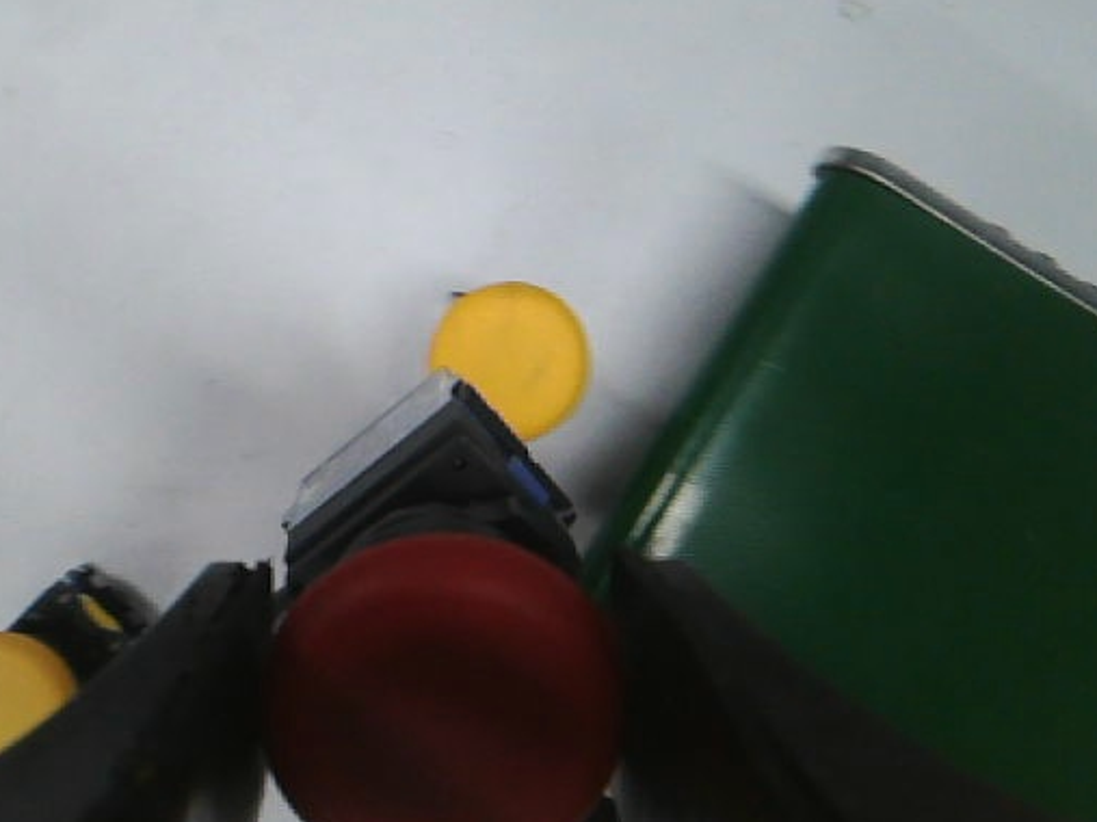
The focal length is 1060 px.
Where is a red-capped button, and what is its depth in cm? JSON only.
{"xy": [446, 695], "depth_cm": 10.6}
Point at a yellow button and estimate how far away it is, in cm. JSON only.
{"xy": [509, 338], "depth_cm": 24.7}
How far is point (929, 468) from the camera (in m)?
0.252
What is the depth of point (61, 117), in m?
0.312
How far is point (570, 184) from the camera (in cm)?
32.0
